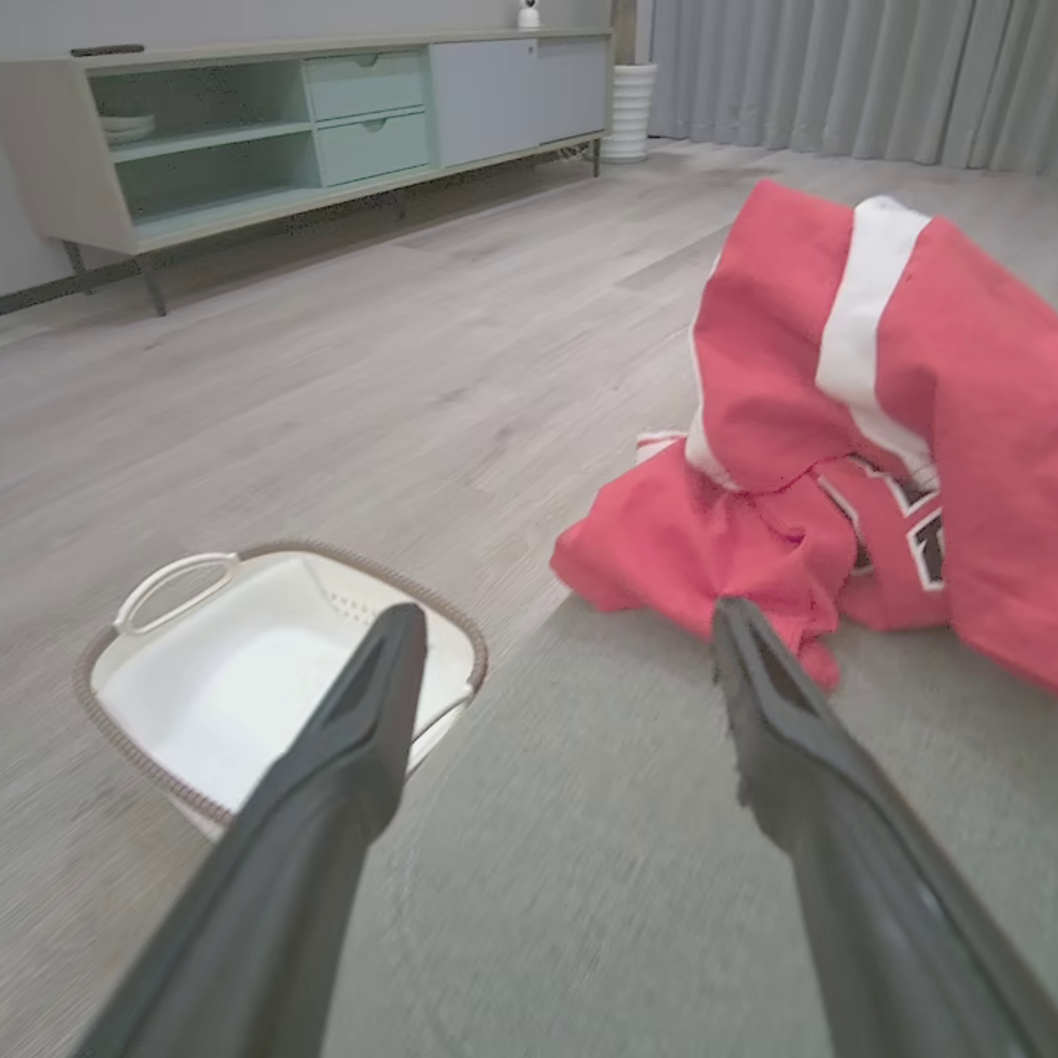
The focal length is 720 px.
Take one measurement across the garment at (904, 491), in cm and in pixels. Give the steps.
True size ≈ 14.2 cm
Edge pixels: (859, 622), (987, 256)
Size in the image = sqrt((987 - 859)^2 + (622 - 256)^2) = 388 px
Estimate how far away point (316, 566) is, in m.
0.659
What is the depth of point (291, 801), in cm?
7.1
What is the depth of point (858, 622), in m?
0.266
